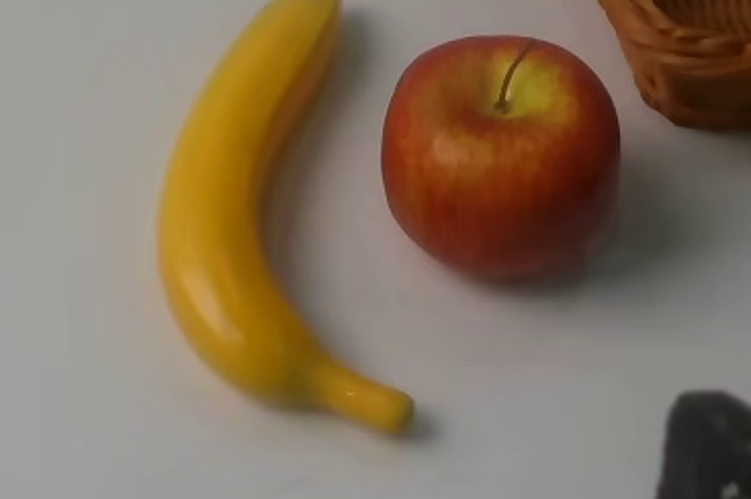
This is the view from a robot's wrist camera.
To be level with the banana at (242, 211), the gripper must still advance 28.3cm.
